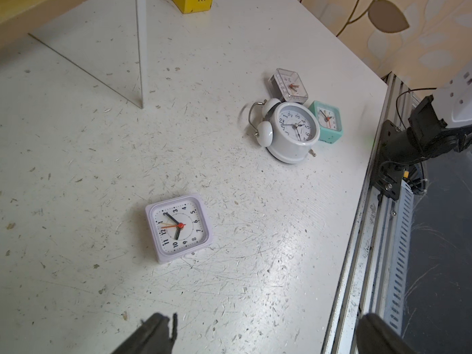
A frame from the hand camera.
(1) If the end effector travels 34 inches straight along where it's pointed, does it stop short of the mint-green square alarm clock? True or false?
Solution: false
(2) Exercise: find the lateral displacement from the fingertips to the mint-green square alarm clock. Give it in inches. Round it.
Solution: 5 inches to the right
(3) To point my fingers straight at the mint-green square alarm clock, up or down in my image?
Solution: up
